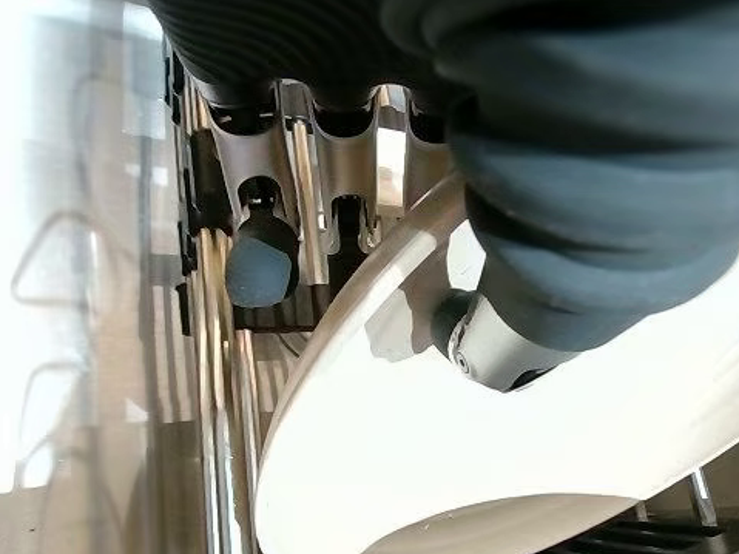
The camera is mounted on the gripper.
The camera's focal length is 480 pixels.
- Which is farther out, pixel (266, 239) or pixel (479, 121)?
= pixel (266, 239)
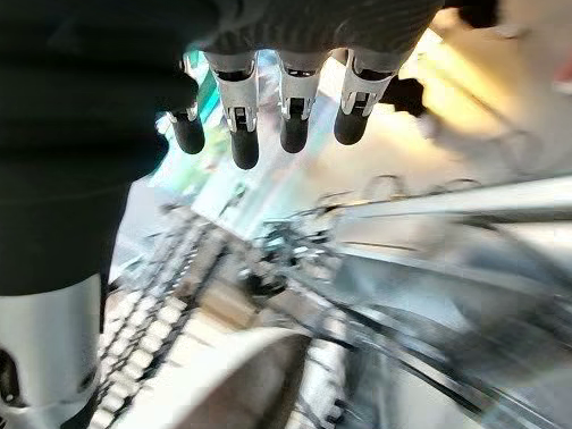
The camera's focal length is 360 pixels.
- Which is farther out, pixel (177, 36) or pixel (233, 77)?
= pixel (233, 77)
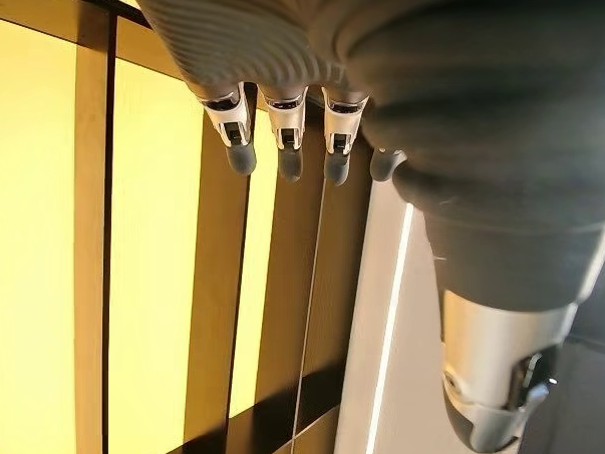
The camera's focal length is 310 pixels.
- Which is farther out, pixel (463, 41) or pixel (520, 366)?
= pixel (520, 366)
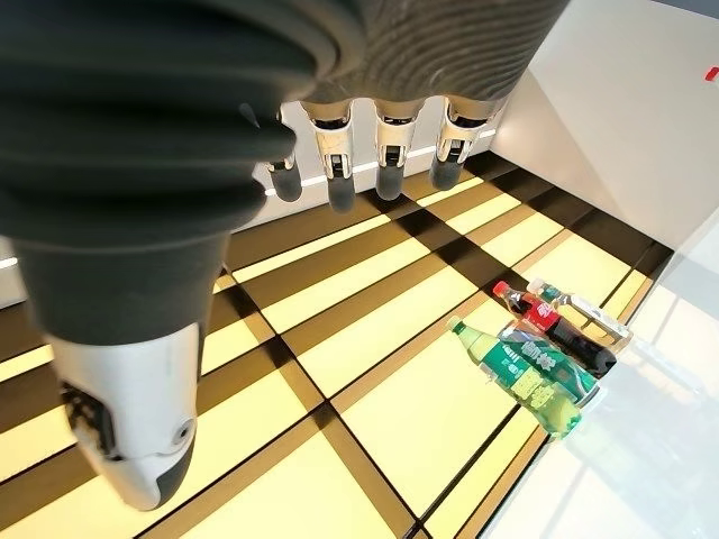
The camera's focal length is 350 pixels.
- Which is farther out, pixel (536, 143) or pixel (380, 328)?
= pixel (536, 143)
